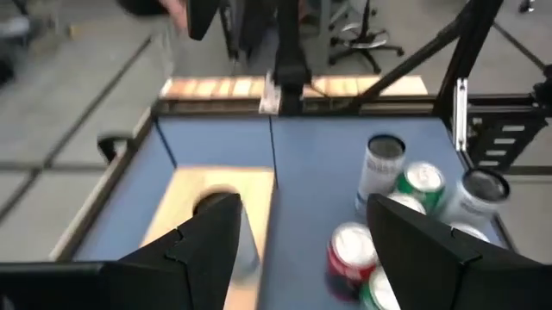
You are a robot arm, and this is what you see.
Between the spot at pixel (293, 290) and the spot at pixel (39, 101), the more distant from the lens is the spot at pixel (39, 101).
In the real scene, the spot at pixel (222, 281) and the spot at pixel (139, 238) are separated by 48.8 cm, point to point.
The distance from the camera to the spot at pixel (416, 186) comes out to 39.5 cm.
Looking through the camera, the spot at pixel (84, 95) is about 236.3 cm away.
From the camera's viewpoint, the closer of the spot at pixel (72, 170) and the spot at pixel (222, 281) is the spot at pixel (222, 281).
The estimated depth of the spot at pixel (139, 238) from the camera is 49.7 cm.
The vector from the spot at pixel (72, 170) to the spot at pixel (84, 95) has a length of 96.7 cm.
